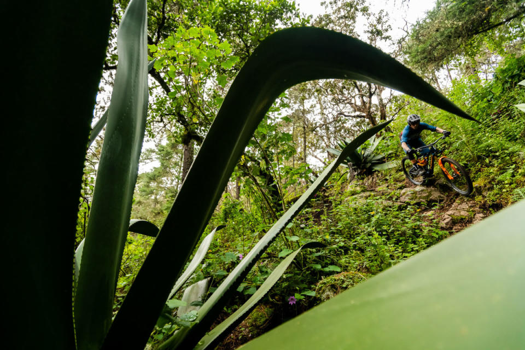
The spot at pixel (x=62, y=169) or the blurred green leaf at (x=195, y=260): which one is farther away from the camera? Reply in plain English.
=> Ranking the spot at pixel (x=62, y=169) and the blurred green leaf at (x=195, y=260) by depth, the farther comes out as the blurred green leaf at (x=195, y=260).
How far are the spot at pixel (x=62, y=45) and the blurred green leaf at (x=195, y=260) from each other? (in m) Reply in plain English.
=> Taking depth into account, the spot at pixel (x=62, y=45) and the blurred green leaf at (x=195, y=260) are 1.40 meters apart.
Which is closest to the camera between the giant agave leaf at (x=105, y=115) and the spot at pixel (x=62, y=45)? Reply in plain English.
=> Of the two, the giant agave leaf at (x=105, y=115) and the spot at pixel (x=62, y=45), the one nearest the camera is the spot at pixel (x=62, y=45).
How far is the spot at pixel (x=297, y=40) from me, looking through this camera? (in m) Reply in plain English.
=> The range from the camera to the spot at pixel (x=297, y=40) is 1.22 meters.
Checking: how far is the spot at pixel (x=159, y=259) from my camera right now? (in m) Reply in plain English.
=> The distance from the camera to the spot at pixel (x=159, y=259) is 1.24 meters.
